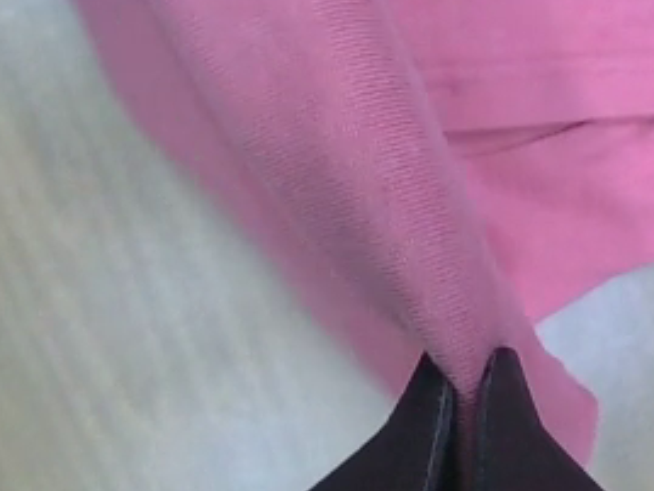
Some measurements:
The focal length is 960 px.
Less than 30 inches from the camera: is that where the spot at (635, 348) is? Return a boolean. true
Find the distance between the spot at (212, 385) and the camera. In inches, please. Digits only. 12.6
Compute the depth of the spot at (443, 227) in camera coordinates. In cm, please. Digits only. 14.2
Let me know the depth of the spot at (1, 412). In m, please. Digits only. 0.325
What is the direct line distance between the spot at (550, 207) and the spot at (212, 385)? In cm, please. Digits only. 12.3
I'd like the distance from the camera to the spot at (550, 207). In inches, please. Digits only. 11.8
